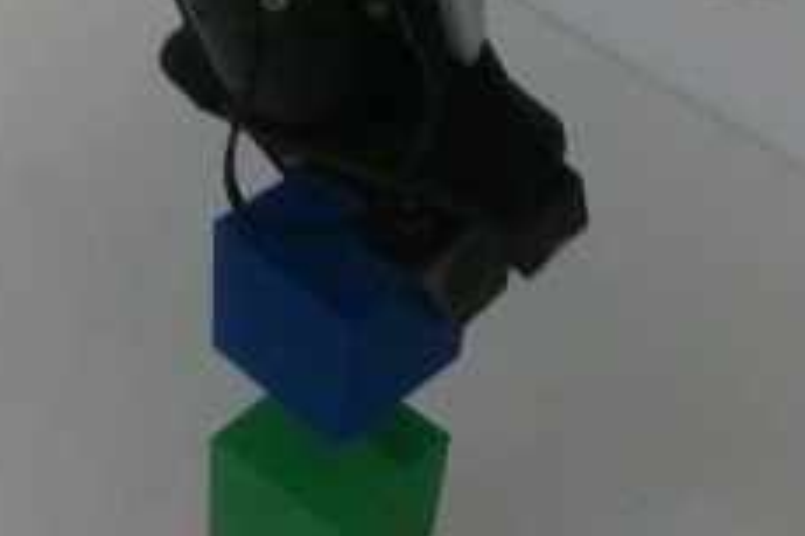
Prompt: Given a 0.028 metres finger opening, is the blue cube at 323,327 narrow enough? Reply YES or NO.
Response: NO

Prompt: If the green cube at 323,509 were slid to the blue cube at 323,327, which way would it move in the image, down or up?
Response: up

